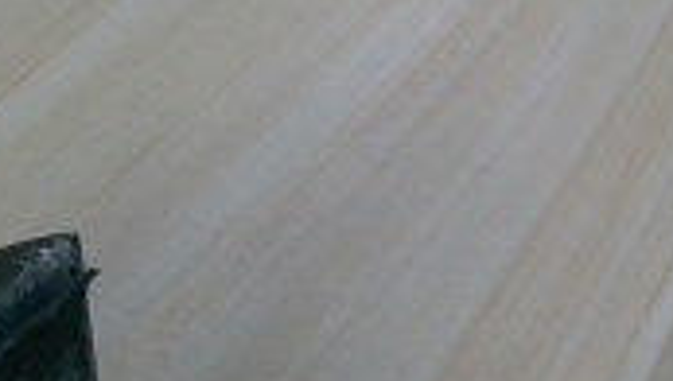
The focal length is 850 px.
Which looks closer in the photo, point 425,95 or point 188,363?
point 188,363

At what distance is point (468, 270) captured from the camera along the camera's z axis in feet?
0.419

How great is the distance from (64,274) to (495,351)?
6.5 centimetres

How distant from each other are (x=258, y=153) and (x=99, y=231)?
0.027 metres

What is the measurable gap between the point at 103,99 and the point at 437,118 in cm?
5.5

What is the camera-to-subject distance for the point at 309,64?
148mm

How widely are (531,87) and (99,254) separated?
0.250ft

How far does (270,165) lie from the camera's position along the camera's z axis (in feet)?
0.451

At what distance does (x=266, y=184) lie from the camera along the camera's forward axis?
0.135 metres

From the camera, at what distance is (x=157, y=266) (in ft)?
0.420

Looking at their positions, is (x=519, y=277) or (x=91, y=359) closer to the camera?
(x=91, y=359)

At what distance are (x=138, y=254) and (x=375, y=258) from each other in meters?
0.035

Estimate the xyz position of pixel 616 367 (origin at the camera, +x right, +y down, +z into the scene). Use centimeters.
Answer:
(4.1, 2.6, 12.0)

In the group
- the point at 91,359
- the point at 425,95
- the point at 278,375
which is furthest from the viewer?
the point at 425,95

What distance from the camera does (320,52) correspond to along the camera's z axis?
15.0cm

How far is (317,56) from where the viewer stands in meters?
0.149

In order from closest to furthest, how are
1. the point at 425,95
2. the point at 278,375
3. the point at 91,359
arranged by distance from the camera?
the point at 91,359
the point at 278,375
the point at 425,95

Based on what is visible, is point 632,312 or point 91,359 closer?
point 91,359

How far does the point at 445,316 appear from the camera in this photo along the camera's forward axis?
0.407 ft

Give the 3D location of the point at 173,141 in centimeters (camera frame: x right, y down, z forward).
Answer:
(-2.6, -0.8, 13.9)

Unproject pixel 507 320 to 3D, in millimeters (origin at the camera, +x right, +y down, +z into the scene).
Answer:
(26, 19, 123)

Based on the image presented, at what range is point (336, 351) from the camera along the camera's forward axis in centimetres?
12.1

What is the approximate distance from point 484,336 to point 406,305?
0.012 meters
